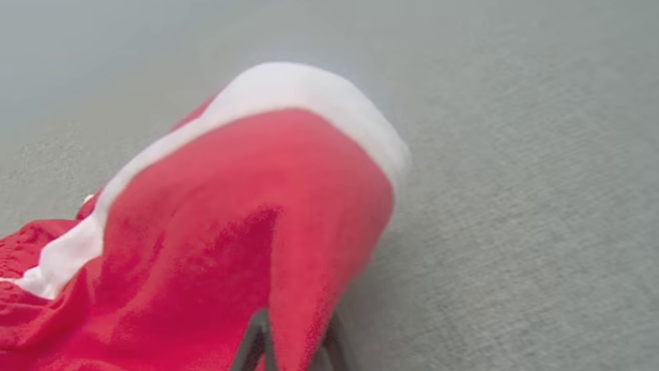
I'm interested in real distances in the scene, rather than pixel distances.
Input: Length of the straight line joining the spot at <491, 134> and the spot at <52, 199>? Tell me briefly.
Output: Estimated: 21.4 cm.
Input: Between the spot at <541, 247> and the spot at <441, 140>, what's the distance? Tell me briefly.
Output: approx 5.4 cm
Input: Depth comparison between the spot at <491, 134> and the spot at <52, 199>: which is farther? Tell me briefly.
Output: The spot at <52, 199>, it's more distant.
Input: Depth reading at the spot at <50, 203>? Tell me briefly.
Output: 25.9 cm, roughly.
